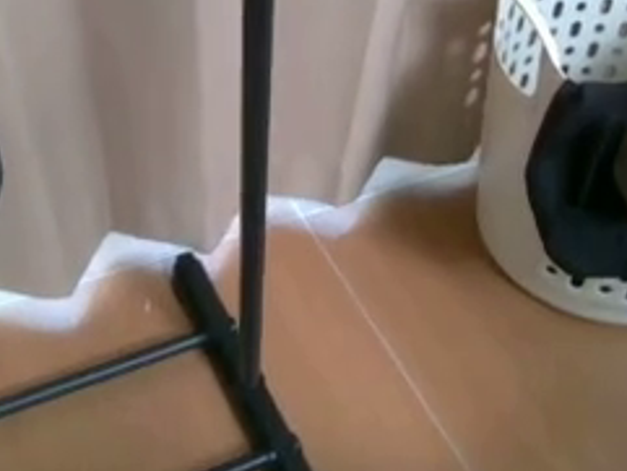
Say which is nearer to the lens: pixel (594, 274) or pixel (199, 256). pixel (594, 274)
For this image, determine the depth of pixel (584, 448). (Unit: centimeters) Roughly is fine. 96
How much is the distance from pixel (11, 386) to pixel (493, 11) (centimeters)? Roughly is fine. 71
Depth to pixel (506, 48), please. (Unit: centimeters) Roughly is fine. 93
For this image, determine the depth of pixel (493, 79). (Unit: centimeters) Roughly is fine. 96
